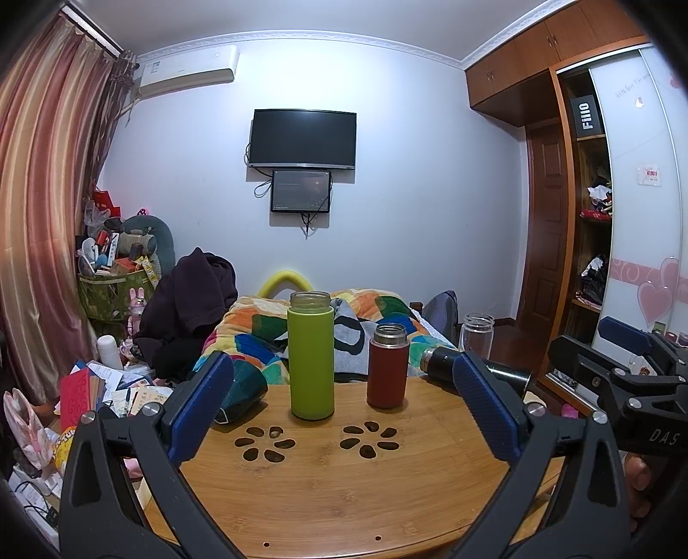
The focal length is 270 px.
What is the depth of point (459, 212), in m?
2.017
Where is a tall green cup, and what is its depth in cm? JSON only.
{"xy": [309, 315], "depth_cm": 32.4}
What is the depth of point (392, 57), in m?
1.636
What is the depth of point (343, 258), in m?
1.926
